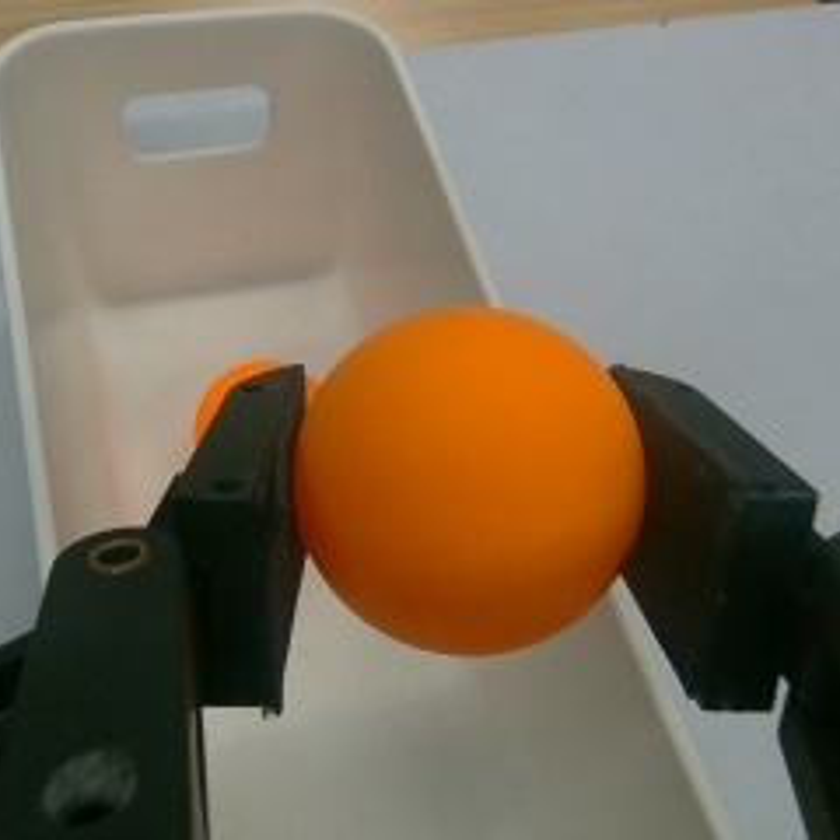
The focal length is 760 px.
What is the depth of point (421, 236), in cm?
19.2
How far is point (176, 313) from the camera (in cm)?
25.7
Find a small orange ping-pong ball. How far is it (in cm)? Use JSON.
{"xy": [467, 446], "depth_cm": 8.1}
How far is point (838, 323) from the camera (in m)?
0.30
